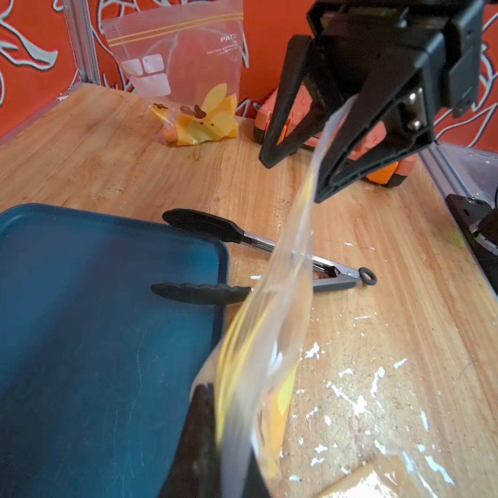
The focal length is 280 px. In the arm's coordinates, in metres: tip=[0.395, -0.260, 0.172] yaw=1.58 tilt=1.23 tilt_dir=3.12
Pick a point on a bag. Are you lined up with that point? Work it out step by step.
Bag: at (177, 45)
Where the gripper would land if it went straight down: (203, 466)
Gap right in the picture ≈ -0.054 m
Gap up in the picture ≈ 0.400 m
Picture right, in the arm's axes = (cos(yaw), sin(yaw)) = (cos(1.58), sin(1.58)) = (-0.009, 1.000)
Picture up, in the arm's axes = (-sin(yaw), cos(yaw)) = (-1.000, -0.009)
Move = gap right × picture right + gap up × picture up = -0.054 × (-0.009, 1.000) + 0.400 × (-1.000, -0.009) = (-0.400, -0.058) m
Goal = tip + move = (0.395, -0.260) + (-0.400, -0.058) = (-0.005, -0.318) m
Distance to move = √((-0.400)² + (-0.058)²) = 0.404 m
Lined up (within 0.02 m)? 0.404 ≥ 0.02, so no
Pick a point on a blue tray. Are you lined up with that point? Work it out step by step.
Blue tray: at (77, 407)
Where the gripper would land if it went straight down: (203, 466)
Gap right in the picture ≈ -0.099 m
Gap up in the picture ≈ 0.033 m
Picture right, in the arm's axes = (cos(yaw), sin(yaw)) = (cos(1.58), sin(1.58)) = (-0.009, 1.000)
Picture up, in the arm's axes = (-sin(yaw), cos(yaw)) = (-1.000, -0.009)
Move = gap right × picture right + gap up × picture up = -0.099 × (-0.009, 1.000) + 0.033 × (-1.000, -0.009) = (-0.032, -0.099) m
Goal = tip + move = (0.395, -0.260) + (-0.032, -0.099) = (0.363, -0.359) m
Distance to move = √((-0.032)² + (-0.099)²) = 0.104 m
Lined up (within 0.02 m)? 0.104 ≥ 0.02, so no
